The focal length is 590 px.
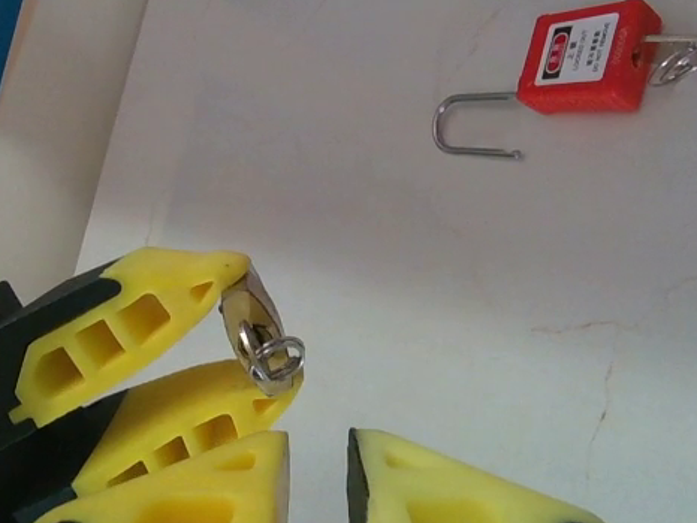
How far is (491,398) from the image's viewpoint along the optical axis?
0.261 metres

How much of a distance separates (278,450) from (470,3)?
11.61 inches

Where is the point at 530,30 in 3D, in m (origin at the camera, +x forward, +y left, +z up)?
(0.283, -0.087, 0.111)

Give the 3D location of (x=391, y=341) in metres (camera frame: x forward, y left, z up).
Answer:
(0.310, -0.022, -0.042)

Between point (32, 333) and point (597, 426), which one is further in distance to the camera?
point (597, 426)

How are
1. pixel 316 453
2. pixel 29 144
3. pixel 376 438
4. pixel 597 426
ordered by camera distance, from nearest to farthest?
pixel 376 438
pixel 597 426
pixel 316 453
pixel 29 144

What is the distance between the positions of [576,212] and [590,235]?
0.012 metres

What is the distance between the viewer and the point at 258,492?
2.78 inches

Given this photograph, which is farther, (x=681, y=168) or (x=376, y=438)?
(x=681, y=168)

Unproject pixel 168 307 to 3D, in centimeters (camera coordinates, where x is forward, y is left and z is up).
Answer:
(14.7, 4.6, -1.2)

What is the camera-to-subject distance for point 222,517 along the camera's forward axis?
2.74 inches

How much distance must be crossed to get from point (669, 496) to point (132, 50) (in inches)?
30.63

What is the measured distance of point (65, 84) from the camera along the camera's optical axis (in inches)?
28.36

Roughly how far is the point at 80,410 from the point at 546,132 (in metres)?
0.219

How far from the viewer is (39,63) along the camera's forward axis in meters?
0.699

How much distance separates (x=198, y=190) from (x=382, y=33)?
0.737 ft

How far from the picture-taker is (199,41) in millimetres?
574

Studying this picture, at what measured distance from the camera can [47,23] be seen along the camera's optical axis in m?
0.698

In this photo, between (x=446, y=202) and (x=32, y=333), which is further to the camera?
(x=446, y=202)

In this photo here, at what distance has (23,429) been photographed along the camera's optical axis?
0.134 meters

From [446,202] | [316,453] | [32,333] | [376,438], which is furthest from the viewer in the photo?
[316,453]

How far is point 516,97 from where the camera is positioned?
26.0 centimetres

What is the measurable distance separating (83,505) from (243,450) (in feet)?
0.074
